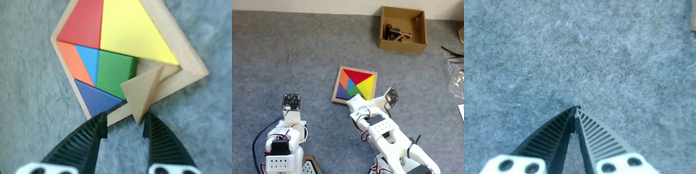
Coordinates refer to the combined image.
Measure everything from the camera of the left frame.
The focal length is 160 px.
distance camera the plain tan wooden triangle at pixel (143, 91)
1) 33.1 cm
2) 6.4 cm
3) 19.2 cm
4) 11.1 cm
4
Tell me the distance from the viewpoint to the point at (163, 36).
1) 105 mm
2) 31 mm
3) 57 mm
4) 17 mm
1
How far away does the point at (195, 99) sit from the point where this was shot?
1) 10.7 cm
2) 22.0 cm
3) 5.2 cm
1
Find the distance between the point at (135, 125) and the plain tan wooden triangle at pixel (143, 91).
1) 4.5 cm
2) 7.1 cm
1
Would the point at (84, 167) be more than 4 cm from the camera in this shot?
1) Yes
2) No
1
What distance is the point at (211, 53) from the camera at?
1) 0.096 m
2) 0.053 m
1
